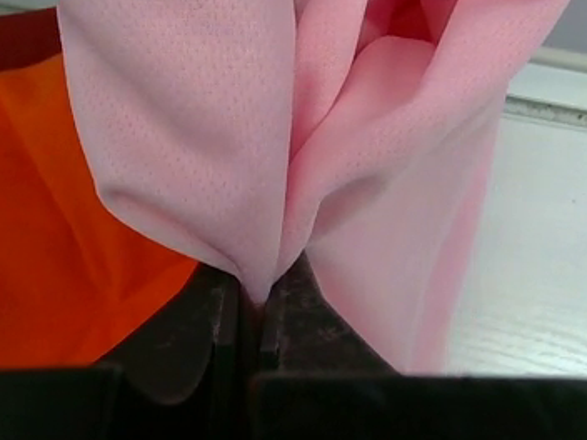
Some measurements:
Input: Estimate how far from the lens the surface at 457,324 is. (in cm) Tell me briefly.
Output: That's 30.7 cm.
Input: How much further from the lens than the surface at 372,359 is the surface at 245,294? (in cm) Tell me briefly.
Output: The gap is 2.6 cm.
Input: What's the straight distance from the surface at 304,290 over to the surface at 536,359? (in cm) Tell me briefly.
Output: Estimated: 23.0 cm.
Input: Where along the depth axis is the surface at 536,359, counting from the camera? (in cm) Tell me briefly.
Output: About 30.4 cm.
